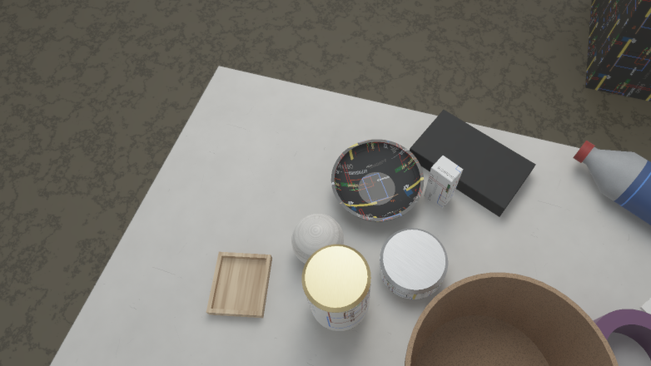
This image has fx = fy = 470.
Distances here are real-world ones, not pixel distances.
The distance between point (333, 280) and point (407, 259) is 12.4 cm.
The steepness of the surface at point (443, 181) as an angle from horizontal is 89 deg.
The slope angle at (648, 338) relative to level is 90 deg.
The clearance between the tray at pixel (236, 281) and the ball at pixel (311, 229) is 3.3 cm.
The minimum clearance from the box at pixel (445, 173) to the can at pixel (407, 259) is 5.2 cm.
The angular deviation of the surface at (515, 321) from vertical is 11 deg.
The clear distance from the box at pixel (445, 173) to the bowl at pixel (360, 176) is 0.4 cm.
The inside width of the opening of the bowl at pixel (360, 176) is 11.7 cm.
